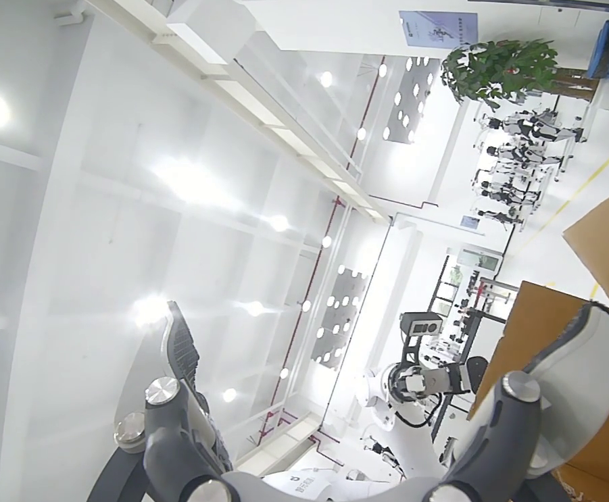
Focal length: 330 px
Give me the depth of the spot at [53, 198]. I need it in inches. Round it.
approximately 113 in
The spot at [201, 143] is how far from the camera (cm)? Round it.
approximately 382 cm
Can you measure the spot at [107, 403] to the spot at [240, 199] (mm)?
approximately 2666 mm
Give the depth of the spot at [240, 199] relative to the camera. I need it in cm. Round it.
approximately 440 cm
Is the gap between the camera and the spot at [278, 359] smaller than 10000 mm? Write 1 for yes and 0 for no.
1
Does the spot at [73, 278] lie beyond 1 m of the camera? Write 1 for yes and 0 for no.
1
